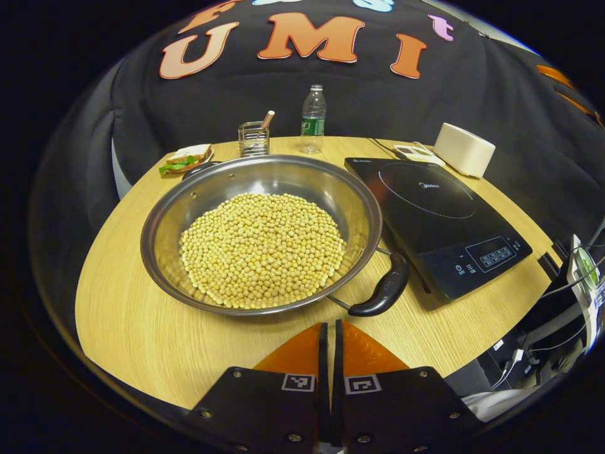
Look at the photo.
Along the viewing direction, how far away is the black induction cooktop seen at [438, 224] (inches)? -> roughly 8.9 in
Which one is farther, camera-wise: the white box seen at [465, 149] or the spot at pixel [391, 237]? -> the white box seen at [465, 149]
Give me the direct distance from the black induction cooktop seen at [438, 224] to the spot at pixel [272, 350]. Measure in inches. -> roughly 10.4 in
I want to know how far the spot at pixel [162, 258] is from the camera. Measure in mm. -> roughly 181 mm
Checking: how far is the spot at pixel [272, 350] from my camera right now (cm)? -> roughly 15.6 cm
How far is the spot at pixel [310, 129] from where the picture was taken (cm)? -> roughly 46.1 cm
